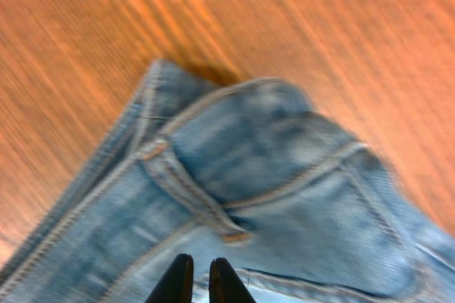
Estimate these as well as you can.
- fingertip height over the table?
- about 3.0 inches
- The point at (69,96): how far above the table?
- about 0.0 inches
